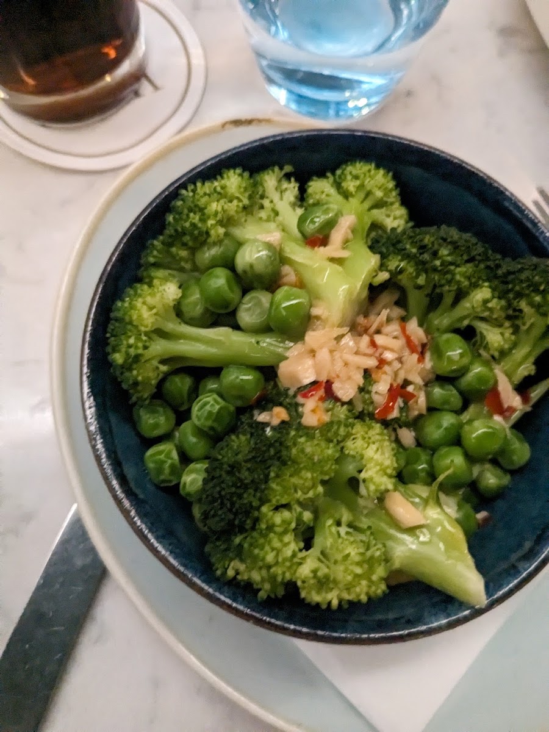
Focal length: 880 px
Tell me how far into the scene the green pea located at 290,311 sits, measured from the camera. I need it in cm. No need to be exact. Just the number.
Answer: 19
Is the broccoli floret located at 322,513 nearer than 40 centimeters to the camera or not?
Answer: Yes.
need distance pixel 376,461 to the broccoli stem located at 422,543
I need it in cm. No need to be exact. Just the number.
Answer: 2
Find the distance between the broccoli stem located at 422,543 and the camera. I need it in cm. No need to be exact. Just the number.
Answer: 18
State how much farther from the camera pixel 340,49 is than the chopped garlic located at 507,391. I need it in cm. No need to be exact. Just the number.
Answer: 4
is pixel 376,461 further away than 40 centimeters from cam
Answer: No.
